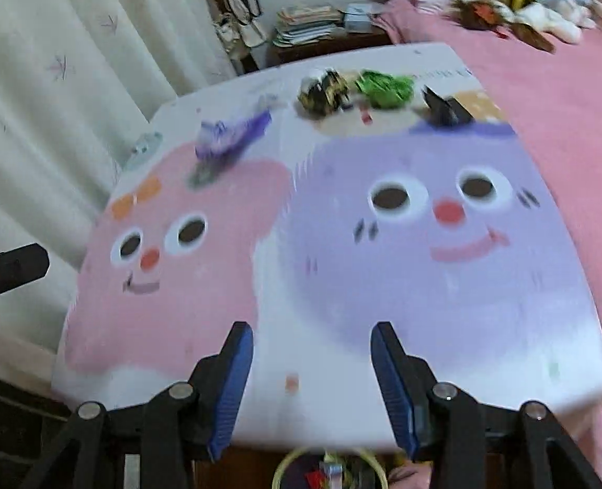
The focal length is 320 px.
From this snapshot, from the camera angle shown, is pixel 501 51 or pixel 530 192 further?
pixel 501 51

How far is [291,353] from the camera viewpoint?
27.4cm

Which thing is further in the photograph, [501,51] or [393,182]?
[501,51]

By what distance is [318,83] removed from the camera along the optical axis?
1.367ft

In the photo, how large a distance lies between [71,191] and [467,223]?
1.961 feet

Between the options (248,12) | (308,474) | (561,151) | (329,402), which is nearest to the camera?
(329,402)

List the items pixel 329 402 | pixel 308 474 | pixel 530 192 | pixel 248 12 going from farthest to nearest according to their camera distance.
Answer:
1. pixel 248 12
2. pixel 308 474
3. pixel 530 192
4. pixel 329 402

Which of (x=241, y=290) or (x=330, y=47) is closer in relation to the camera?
(x=241, y=290)

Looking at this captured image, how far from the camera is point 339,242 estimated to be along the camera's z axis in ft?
1.058

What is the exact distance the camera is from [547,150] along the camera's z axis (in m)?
0.465

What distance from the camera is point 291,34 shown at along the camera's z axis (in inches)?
42.15

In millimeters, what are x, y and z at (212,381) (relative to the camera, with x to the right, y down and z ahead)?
(-26, 39, 84)

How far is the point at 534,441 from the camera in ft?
0.161

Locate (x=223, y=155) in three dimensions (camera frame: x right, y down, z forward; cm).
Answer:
(-11.9, -13.6, 46.6)

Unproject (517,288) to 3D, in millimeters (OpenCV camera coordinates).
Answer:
(196, 40, 241)

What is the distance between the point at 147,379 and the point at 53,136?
0.429 m

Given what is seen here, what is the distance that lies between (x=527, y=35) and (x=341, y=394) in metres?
1.157

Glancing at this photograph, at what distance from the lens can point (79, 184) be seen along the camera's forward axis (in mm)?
478

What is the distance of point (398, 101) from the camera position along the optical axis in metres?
0.402

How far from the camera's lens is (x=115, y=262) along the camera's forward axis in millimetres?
409

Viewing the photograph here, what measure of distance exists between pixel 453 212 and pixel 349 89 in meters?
0.277

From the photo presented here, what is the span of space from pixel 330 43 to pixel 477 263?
1.097 m

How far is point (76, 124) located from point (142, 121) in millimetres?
201
